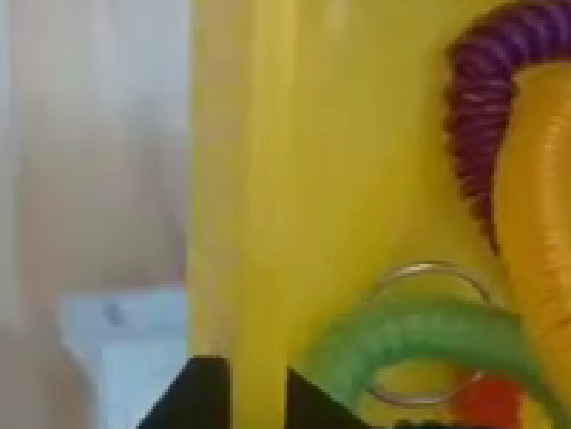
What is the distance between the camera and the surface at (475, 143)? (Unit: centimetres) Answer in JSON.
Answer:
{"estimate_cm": 17.4}
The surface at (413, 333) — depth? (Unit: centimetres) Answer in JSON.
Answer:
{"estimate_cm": 16.9}
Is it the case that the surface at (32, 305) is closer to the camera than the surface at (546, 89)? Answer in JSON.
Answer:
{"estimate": false}
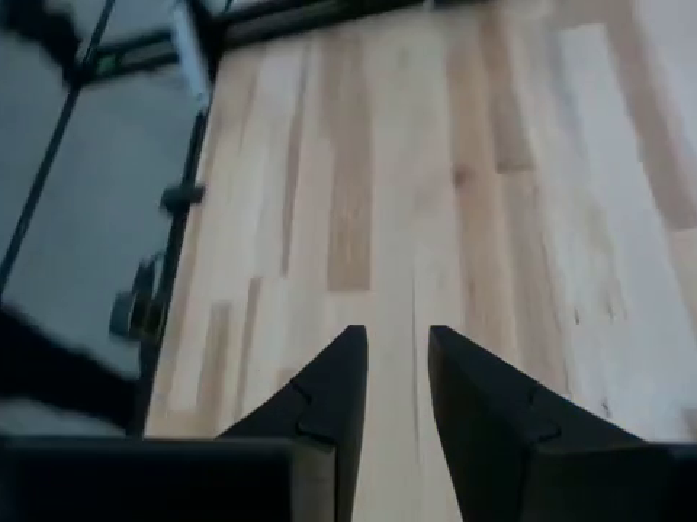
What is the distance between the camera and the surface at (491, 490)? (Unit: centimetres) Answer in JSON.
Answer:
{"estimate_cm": 6.9}
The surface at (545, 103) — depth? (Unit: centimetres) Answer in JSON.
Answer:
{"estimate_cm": 49.7}
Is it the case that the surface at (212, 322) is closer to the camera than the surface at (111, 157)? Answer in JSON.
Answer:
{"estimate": true}
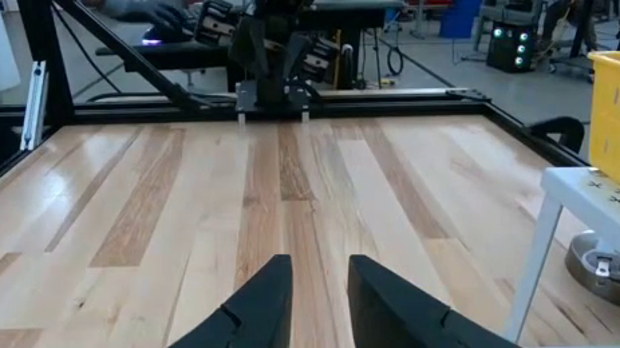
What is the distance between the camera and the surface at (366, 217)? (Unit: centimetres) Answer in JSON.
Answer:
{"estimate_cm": 46.3}
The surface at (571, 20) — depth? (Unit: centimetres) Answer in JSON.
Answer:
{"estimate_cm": 448.7}
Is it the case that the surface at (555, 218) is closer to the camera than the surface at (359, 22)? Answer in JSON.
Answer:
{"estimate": true}
